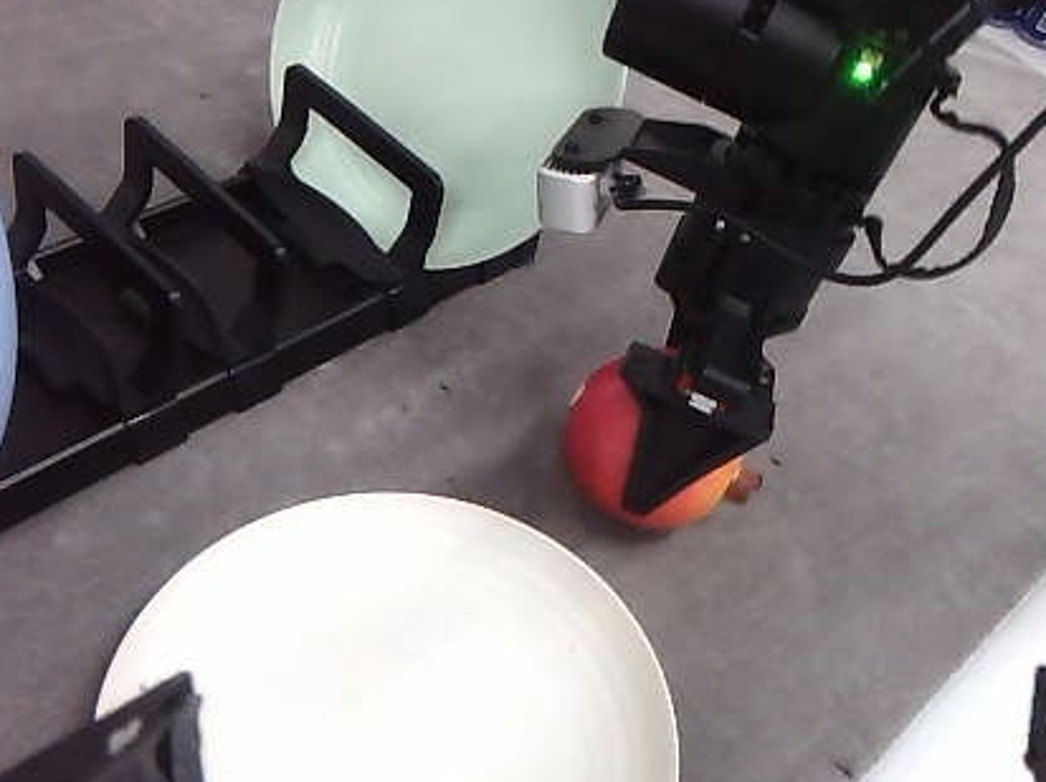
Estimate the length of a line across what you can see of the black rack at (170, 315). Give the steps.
Actual span: about 13.0 cm
Opposite edges: (13, 175), (159, 450)
Span in the image = sqrt((159 - 13)^2 + (450 - 175)^2) = 311 px
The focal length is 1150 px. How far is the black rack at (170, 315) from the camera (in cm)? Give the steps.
Distance from the camera = focal length * actual span / span in the image = 1150 * 13.0 / 311 = 48.1 cm
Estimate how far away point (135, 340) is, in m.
0.498
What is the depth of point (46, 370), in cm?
48.8
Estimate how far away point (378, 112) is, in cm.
60.2
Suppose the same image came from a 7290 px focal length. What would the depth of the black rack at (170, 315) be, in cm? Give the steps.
Distance from the camera = focal length * actual span / span in the image = 7290 * 13.0 / 311 = 304.7 cm
